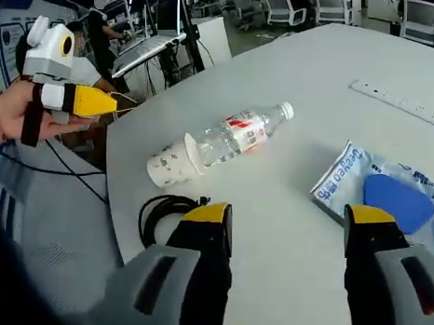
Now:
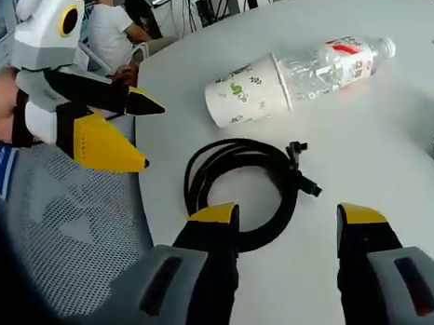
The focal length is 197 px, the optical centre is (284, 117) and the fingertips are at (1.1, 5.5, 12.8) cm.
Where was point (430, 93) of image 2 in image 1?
[327, 143]
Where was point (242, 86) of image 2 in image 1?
[167, 160]
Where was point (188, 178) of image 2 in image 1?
[141, 223]
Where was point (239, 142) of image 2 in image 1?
[171, 197]
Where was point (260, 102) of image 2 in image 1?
[178, 171]
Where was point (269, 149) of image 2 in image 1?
[189, 201]
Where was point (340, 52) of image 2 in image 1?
[234, 127]
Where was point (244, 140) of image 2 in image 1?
[173, 196]
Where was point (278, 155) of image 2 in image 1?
[194, 205]
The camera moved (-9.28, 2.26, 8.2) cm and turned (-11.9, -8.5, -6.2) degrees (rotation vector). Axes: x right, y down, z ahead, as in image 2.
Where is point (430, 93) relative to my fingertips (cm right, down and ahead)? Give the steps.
Same point in image 1: (327, 143)
Lens distortion: too large to triangulate
Depth by eye ≈ 22.2 cm
Right of the camera ≈ 20.9 cm
Down from the camera ≈ -3.4 cm
Offset = (right, down, depth) − fingertips = (20.9, -3.4, 22.2) − (1.1, 5.5, 12.8) = (19.8, -8.9, 9.4) cm
Would closing now pinch that exact spot? no
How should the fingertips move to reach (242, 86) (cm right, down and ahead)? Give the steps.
Same point in image 1: (167, 160)
Lens distortion: too large to triangulate
Depth by eye ≈ 18.8 cm
Right of the camera = (x − centre x) × depth ÷ focal length = (242 − 284) × 18.8 ÷ 197 = -4.0 cm
Down from the camera = (y − centre y) × depth ÷ focal length = (86 − 117) × 18.8 ÷ 197 = -3.0 cm
Offset = (right, down, depth) − fingertips = (-4.0, -3.0, 18.8) − (1.1, 5.5, 12.8) = (-5.1, -8.5, 6.0) cm
Would closing now pinch that exact spot? no
